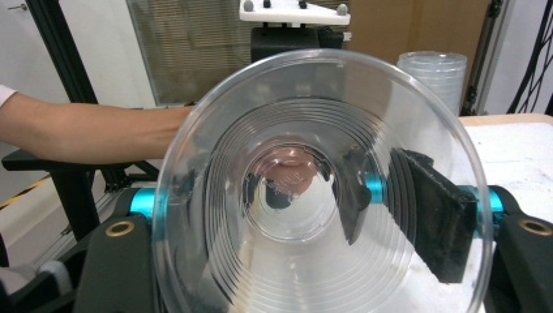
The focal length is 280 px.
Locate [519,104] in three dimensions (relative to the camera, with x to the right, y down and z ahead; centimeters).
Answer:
(95.2, -20.0, 109.9)

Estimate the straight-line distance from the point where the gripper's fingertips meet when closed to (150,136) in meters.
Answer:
0.298

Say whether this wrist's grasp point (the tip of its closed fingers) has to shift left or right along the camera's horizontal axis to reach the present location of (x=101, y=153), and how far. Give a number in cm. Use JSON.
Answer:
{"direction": "left", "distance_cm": 24.4}

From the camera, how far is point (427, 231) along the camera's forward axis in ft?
0.260

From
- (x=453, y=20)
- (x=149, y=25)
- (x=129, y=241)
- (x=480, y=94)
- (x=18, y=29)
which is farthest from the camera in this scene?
(x=149, y=25)

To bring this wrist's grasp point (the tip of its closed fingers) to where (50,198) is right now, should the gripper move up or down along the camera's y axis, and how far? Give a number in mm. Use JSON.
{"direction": "down", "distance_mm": 208}

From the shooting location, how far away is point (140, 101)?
242.2cm

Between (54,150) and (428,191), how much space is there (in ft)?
1.511

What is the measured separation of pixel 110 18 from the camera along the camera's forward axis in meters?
2.101

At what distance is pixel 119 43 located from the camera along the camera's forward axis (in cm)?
219.1

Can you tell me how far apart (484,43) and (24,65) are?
8.270 feet

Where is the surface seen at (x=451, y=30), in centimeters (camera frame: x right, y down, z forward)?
(104.8, -74.8, 167.6)

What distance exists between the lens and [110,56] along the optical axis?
88.25 inches

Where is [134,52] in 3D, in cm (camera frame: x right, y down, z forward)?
(-111.3, -81.5, 222.3)

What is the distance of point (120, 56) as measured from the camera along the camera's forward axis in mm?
2241

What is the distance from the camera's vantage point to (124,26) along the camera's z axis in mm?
2127

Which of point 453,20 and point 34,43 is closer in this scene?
point 34,43

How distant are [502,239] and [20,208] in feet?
5.585

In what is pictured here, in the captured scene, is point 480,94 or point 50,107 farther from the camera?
point 480,94

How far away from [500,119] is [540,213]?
313mm

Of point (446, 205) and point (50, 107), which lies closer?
point (446, 205)

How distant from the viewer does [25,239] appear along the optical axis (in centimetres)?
123.6

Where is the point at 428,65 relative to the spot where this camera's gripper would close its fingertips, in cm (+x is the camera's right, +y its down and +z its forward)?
(10.6, -7.5, 10.0)

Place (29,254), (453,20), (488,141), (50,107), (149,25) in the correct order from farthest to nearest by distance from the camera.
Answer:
(149,25) > (453,20) > (29,254) > (488,141) > (50,107)

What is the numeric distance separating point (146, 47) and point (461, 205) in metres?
2.525

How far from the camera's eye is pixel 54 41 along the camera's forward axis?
120.5 cm

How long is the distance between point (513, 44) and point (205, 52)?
2.002m
